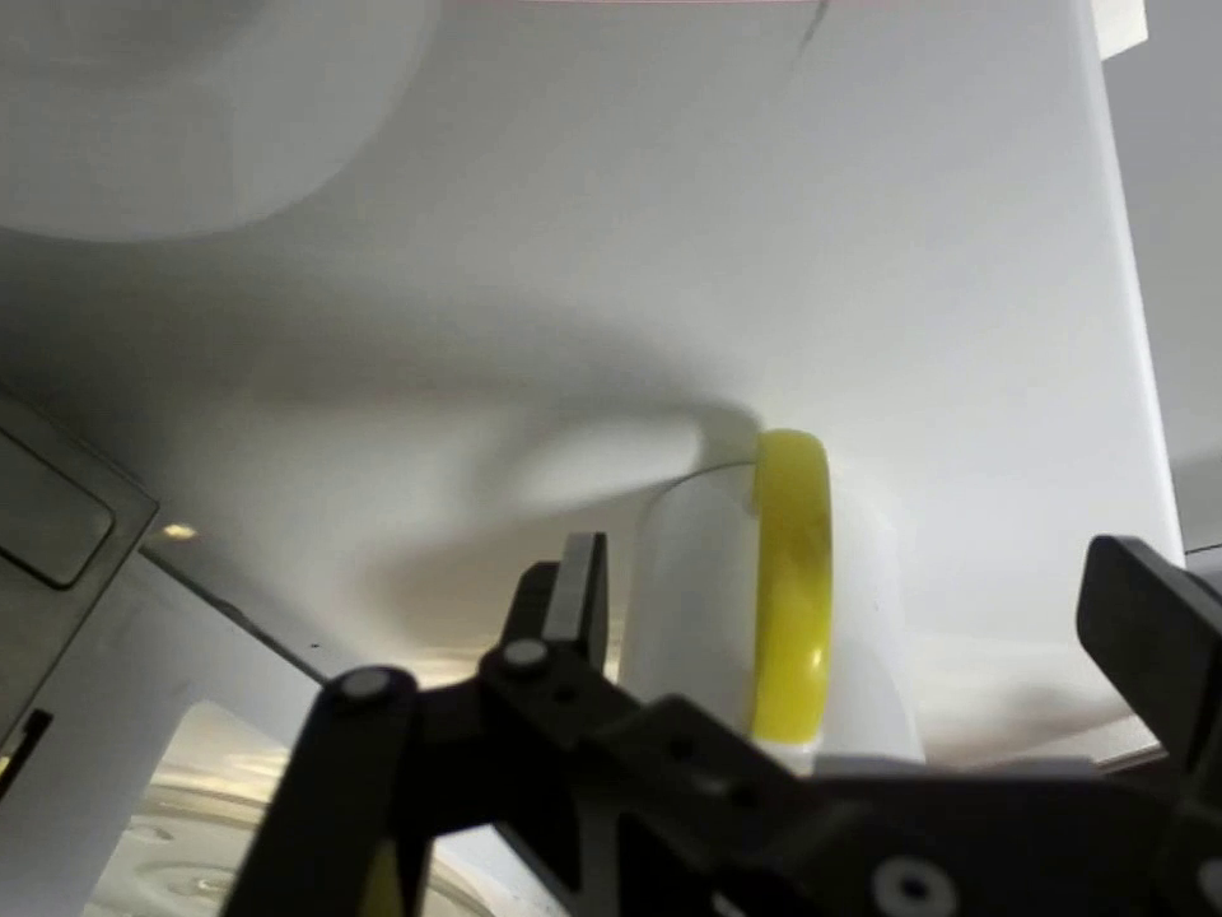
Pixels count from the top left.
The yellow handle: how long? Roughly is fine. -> I make the yellow handle about 7 cm.
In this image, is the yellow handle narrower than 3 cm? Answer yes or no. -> Yes.
